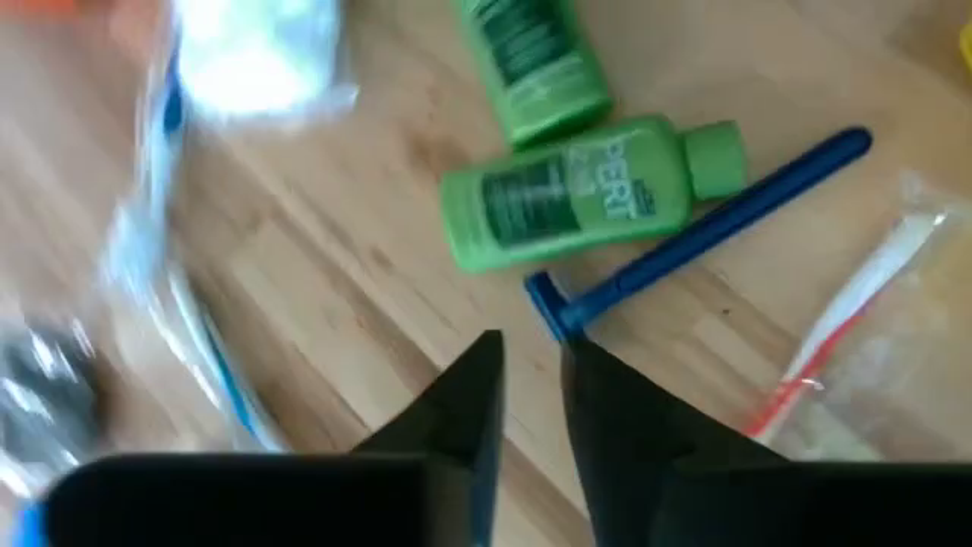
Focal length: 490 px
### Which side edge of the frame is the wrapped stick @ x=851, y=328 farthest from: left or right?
left

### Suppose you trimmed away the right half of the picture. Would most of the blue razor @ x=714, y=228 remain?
no

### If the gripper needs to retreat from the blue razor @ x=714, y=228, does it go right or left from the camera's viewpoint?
left

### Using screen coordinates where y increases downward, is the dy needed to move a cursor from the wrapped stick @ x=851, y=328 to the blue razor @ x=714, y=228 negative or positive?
negative

